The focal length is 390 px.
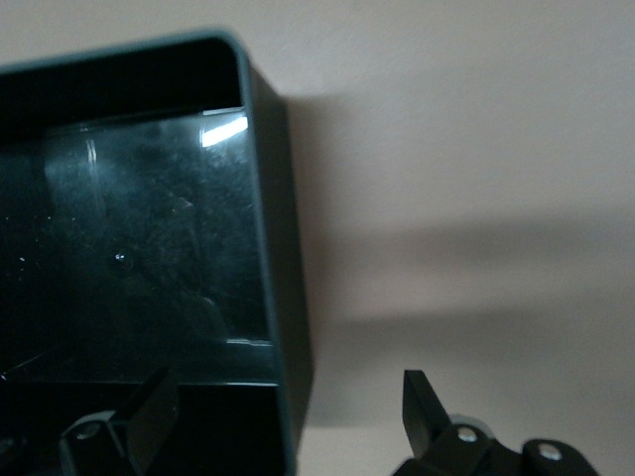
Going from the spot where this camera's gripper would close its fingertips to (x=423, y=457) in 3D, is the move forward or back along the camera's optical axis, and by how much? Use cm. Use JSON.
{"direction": "back", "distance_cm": 7.2}

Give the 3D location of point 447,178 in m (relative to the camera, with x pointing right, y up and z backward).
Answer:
(0.086, 0.041, -0.259)

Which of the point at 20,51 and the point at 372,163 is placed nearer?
the point at 372,163

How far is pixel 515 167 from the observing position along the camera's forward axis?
25.0cm

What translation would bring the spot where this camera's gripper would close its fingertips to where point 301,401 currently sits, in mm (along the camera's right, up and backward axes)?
(0, -35, -61)

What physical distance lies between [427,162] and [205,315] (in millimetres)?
204

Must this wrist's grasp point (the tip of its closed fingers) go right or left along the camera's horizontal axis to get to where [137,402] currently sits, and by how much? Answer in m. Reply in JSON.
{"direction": "left", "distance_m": 0.048}

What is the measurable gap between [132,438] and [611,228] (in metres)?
0.285

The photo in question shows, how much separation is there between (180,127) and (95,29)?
102mm

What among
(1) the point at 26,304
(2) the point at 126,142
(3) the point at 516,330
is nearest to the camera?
(3) the point at 516,330

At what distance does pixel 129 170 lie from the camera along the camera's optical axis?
29.8 cm

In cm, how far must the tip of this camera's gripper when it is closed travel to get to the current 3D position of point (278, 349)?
2.6

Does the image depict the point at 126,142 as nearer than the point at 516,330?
No

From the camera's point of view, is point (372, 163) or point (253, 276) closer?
point (372, 163)

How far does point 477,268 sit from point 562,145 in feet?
0.310

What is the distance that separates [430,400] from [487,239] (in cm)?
16.7

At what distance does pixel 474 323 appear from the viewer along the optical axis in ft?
0.889

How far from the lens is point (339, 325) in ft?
0.953

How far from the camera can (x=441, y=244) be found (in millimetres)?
267

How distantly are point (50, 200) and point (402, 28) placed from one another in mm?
304

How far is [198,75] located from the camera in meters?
0.210

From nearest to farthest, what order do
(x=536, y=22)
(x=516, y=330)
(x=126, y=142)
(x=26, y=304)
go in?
(x=536, y=22)
(x=516, y=330)
(x=126, y=142)
(x=26, y=304)

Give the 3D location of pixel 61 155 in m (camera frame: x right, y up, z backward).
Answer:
(-0.209, 0.068, -0.307)

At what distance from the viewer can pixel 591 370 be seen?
0.261 metres

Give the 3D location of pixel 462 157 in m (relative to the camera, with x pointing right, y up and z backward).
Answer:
(0.095, 0.055, -0.255)

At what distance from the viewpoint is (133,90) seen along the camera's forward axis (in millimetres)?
227

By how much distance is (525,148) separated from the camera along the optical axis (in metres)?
0.247
